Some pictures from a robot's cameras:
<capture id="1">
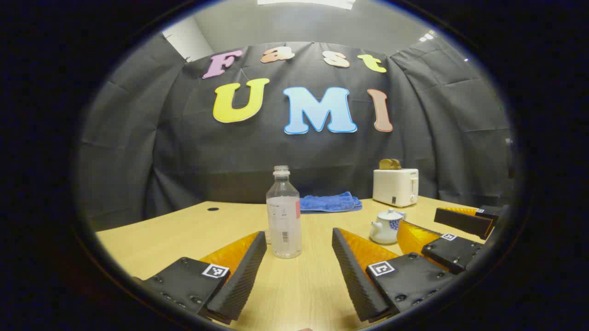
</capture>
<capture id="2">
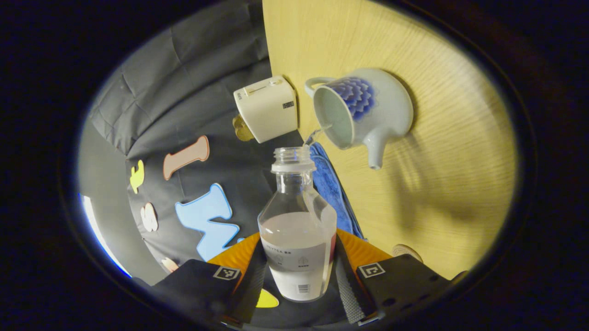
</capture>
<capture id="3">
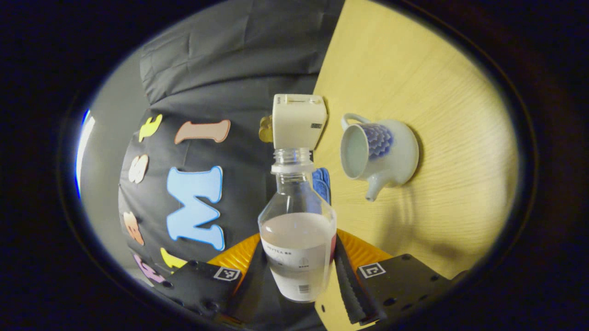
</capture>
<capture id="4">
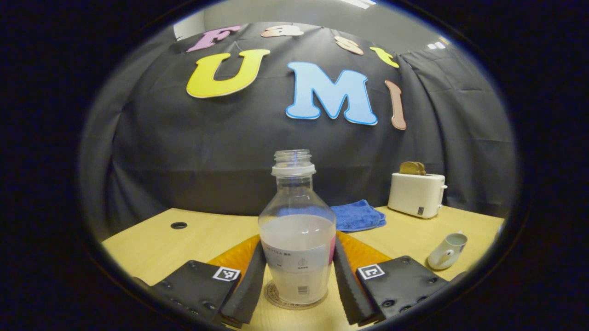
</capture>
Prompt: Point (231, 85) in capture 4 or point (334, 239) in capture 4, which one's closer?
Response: Point (334, 239) in capture 4.

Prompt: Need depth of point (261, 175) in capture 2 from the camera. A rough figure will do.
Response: 556 millimetres.

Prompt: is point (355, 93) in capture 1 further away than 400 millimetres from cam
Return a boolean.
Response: True

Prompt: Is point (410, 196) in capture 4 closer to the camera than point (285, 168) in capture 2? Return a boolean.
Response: False

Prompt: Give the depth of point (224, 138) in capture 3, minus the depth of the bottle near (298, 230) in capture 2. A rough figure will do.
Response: 525 millimetres.

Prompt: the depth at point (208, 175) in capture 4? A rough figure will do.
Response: 455 millimetres.

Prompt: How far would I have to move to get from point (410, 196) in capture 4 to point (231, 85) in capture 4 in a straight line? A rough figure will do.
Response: 845 millimetres.

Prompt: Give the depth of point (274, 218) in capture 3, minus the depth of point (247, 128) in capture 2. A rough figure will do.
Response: -366 millimetres.

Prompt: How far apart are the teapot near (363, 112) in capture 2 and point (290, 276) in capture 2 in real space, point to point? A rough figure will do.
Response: 153 millimetres.

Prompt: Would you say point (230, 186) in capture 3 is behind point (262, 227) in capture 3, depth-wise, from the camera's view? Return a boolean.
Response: True

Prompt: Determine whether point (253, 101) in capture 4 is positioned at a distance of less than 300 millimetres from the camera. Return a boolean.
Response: False

